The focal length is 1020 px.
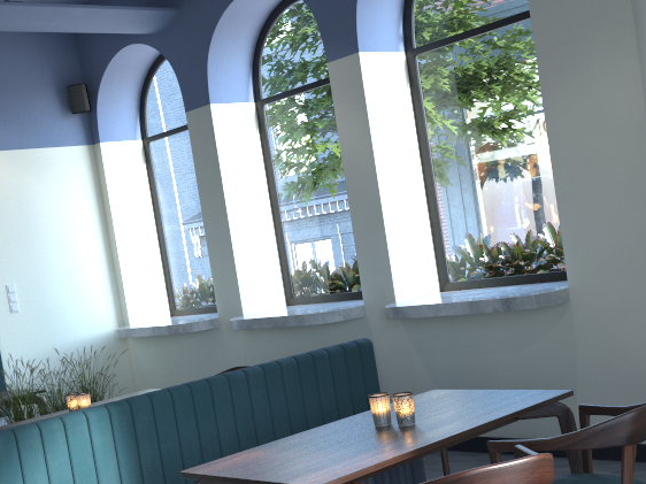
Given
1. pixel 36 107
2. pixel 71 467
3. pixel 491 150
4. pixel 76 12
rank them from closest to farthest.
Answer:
pixel 71 467 < pixel 491 150 < pixel 76 12 < pixel 36 107

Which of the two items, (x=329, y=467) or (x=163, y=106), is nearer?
(x=329, y=467)

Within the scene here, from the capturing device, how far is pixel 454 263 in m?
7.17

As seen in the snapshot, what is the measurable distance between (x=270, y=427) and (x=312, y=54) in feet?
12.7

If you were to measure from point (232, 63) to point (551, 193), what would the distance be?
9.48 feet

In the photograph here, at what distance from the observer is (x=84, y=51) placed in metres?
9.17

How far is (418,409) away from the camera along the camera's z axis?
4134mm

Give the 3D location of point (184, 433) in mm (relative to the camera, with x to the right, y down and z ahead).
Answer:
(-606, 843, 4406)

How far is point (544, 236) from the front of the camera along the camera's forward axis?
6661 mm

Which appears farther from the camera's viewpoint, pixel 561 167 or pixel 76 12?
pixel 76 12

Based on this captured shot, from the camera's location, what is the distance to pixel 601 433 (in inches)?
133

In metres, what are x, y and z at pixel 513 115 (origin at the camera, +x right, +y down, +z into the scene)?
(1.20, -0.80, 6.73)

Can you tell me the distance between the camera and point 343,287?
7.94m

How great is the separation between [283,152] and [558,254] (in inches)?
100

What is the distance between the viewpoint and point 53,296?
877cm

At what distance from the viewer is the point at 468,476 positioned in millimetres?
2882

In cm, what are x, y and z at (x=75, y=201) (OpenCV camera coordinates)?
(-222, -37, 904)

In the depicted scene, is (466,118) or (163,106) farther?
(163,106)

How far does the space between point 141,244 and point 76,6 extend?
102 inches

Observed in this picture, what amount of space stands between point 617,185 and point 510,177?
1124mm

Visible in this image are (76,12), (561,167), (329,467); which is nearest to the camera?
(329,467)

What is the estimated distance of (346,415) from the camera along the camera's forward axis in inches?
202

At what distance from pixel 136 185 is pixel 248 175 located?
162 cm
